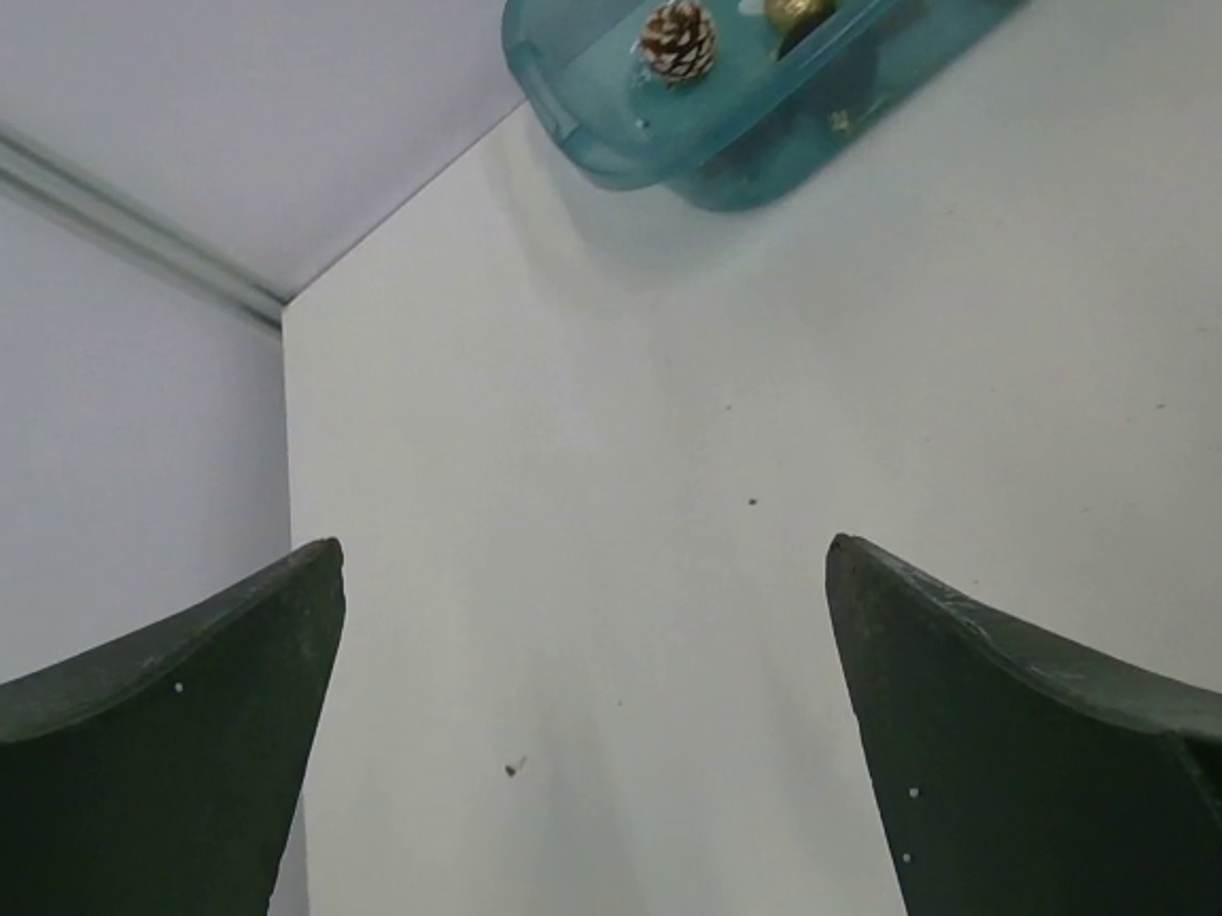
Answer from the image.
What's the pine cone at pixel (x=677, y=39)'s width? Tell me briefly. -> The pine cone at pixel (x=677, y=39): about 0.044m.
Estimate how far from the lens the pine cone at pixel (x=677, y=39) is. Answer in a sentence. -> That's 0.462m.
